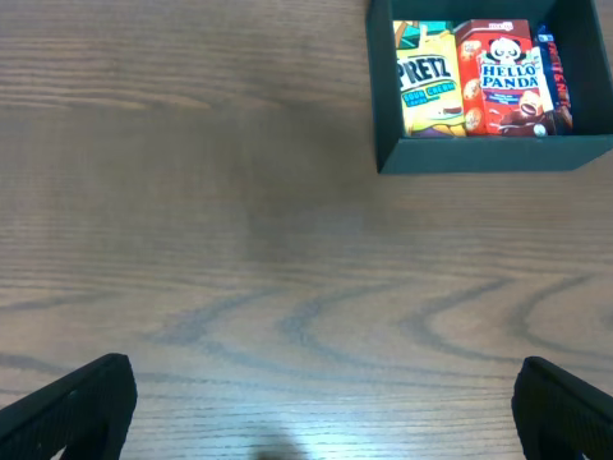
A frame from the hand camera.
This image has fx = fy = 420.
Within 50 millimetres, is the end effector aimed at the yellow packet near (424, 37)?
No.
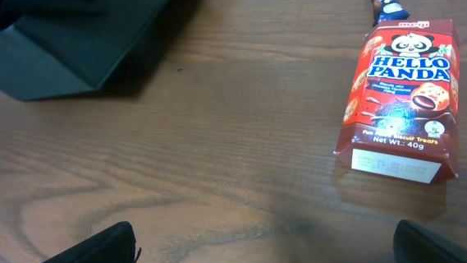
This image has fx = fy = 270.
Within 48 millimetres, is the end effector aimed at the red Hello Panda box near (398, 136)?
No.
